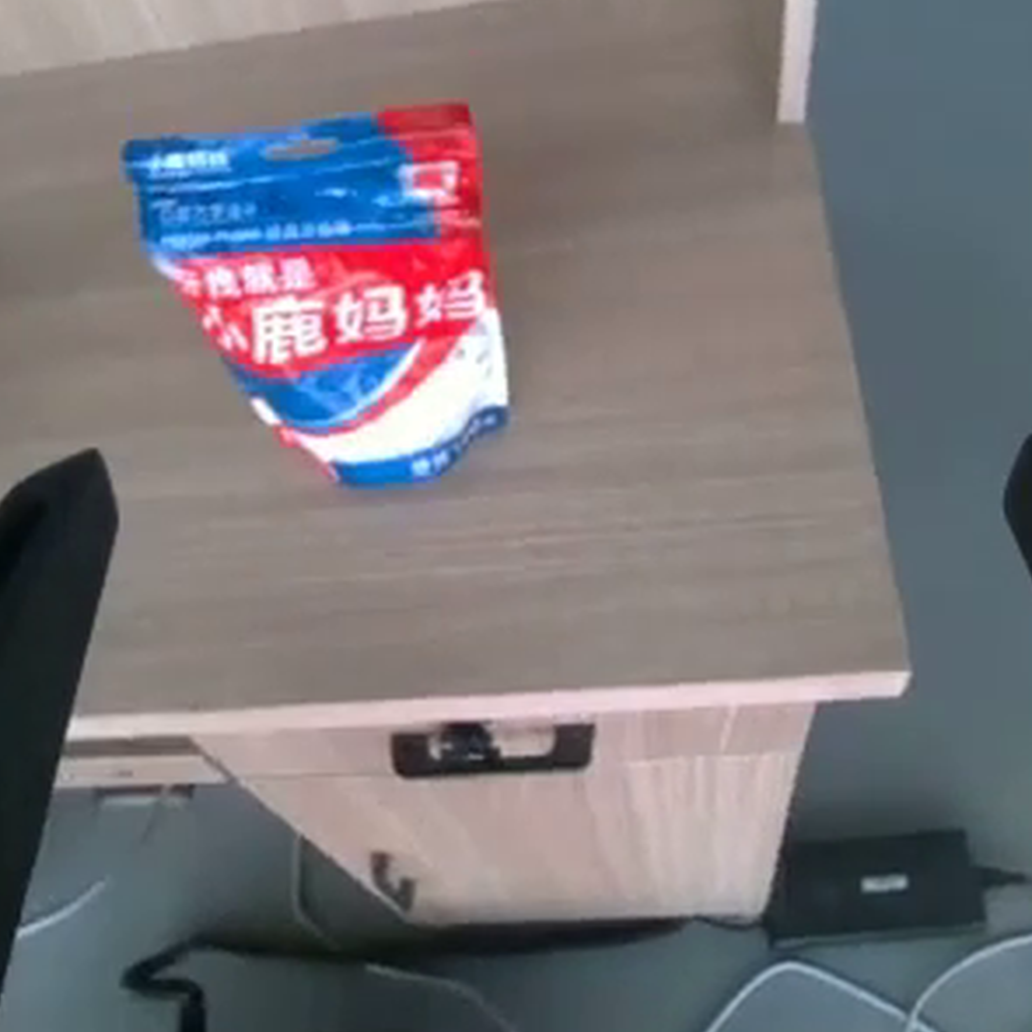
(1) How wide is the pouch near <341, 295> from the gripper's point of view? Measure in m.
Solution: 0.130 metres, roughly.
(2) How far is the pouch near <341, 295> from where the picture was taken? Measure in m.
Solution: It's 0.487 metres away.
